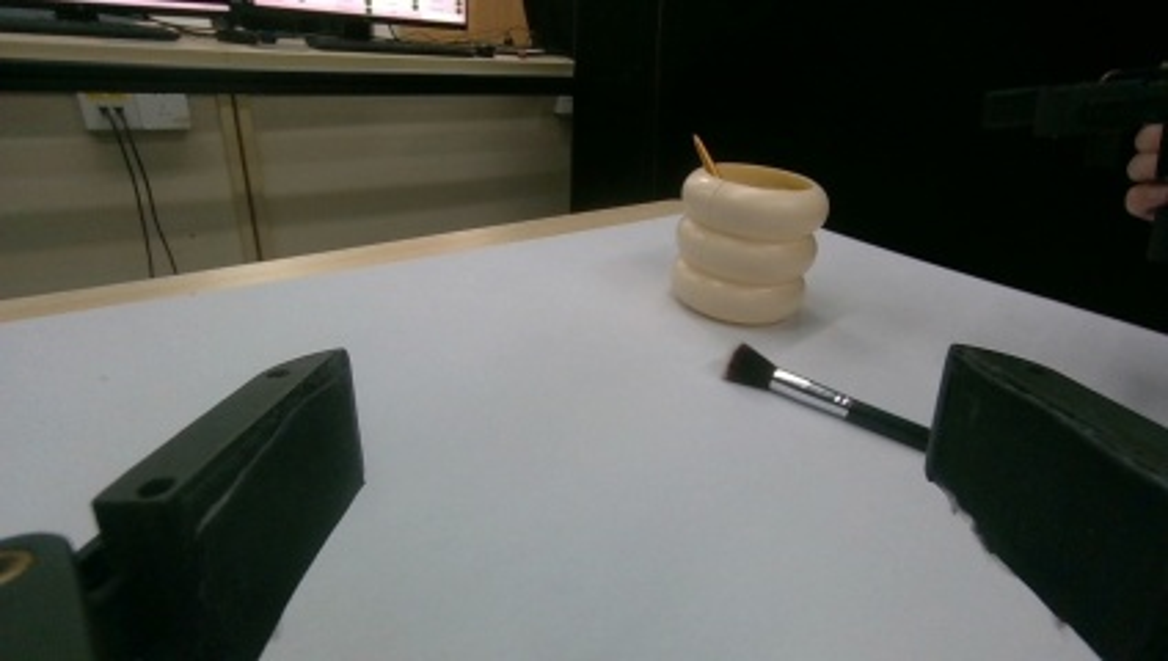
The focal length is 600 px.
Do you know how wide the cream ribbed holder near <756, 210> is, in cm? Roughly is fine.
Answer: 9 centimeters
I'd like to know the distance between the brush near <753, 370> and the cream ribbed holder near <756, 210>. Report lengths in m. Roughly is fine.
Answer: 0.11 meters
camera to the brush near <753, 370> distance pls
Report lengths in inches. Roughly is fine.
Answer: 14 inches
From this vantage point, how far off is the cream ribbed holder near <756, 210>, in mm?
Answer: 389 millimeters
